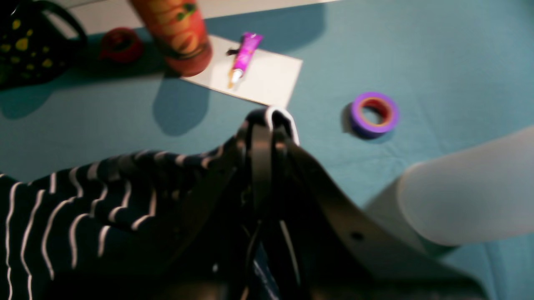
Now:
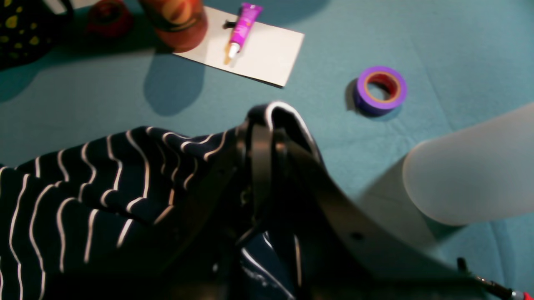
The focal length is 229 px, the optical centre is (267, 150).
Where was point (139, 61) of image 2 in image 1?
[149, 84]
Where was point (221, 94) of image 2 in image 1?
[225, 116]
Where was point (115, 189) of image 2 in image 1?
[124, 206]
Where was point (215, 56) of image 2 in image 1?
[219, 81]
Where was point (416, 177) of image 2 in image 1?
[410, 197]
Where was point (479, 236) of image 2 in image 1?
[473, 256]
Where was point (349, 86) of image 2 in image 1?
[344, 109]
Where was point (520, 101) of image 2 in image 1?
[508, 124]
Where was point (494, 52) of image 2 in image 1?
[482, 79]
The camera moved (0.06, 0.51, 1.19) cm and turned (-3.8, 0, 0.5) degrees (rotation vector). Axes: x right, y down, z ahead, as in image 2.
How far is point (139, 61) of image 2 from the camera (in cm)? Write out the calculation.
In image 1: (149, 84)
Lens distortion: small
Corrected for the turn = (149, 84) rotated by (3.8, 0, -0.5) degrees = (146, 68)
Parallax in x = 146 - 139 = 7 px, too small to triangulate
Estimated depth: about 25.9 cm
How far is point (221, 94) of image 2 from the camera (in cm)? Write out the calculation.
In image 1: (225, 116)
Lens distortion: small
Corrected for the turn = (225, 116) rotated by (3.8, 0, -0.5) degrees = (224, 101)
Parallax in y = 101 - 94 = 7 px, too small to triangulate
Estimated depth: about 24.7 cm
